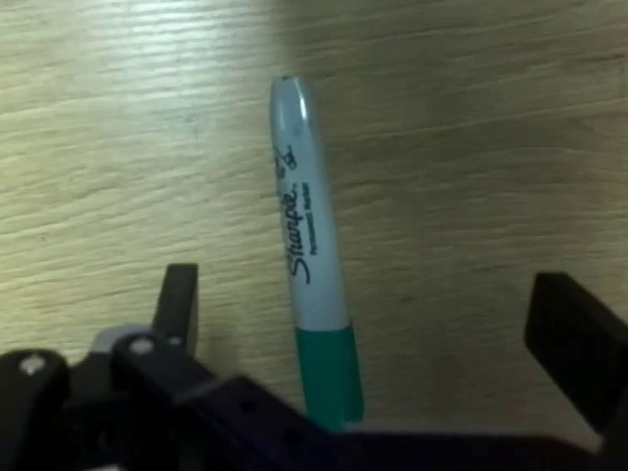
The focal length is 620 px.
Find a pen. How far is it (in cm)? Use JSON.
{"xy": [325, 349], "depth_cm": 22.6}
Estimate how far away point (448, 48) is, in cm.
22.3
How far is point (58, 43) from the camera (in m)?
0.22
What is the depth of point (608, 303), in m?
0.23
